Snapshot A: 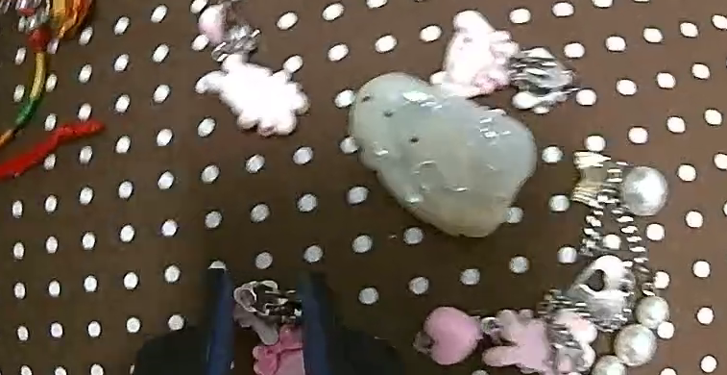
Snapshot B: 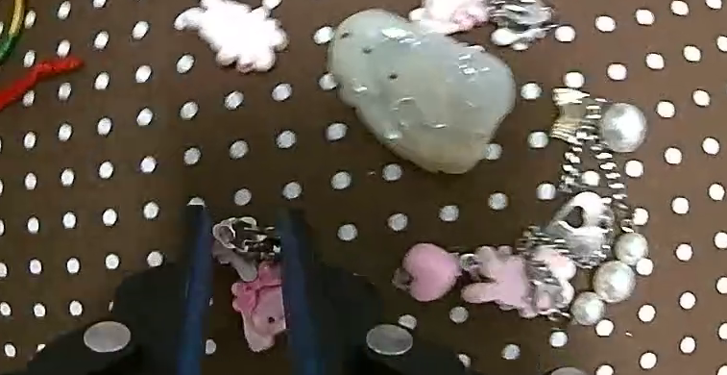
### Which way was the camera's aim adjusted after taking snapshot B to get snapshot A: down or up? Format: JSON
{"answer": "up"}

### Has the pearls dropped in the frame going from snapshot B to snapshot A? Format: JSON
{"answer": "yes"}

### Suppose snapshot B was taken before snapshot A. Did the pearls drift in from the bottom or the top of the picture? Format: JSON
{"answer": "the top"}

